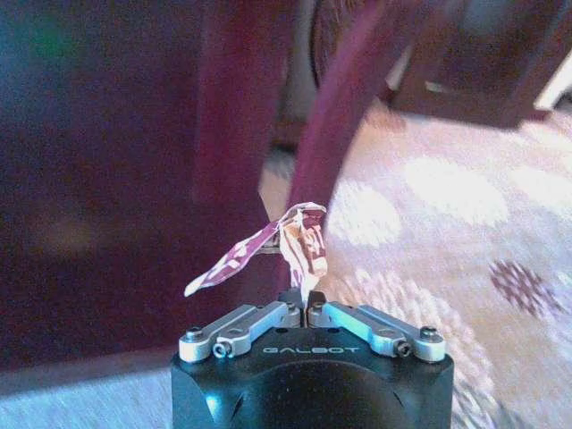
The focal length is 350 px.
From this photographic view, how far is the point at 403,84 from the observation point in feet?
6.091

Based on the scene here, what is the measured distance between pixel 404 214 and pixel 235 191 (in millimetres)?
619

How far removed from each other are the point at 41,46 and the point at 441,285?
108.3cm

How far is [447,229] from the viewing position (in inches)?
47.48

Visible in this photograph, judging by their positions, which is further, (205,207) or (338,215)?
(338,215)

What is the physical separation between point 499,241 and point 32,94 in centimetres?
138.9

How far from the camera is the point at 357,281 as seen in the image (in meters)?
0.942

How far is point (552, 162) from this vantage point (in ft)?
6.094

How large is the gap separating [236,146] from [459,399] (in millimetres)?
747

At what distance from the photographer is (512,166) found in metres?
1.713

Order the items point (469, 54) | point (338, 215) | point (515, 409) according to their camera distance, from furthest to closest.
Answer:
point (469, 54) → point (338, 215) → point (515, 409)

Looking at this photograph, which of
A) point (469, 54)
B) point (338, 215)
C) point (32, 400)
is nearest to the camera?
point (32, 400)

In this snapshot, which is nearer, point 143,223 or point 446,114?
point 143,223

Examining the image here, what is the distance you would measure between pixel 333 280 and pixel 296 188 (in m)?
0.455

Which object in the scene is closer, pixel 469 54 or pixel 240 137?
pixel 240 137

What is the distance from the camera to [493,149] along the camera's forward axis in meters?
1.824

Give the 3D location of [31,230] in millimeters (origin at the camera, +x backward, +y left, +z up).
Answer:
(-743, 538, -31)

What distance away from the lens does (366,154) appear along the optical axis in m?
1.496

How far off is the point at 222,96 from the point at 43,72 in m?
0.340

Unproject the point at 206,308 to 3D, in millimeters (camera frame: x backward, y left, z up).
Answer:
(-700, 152, -186)

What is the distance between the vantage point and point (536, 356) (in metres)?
0.872

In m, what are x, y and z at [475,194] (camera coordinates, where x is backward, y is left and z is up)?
(-1.427, -0.788, 0.088)

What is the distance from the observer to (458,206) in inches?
52.29
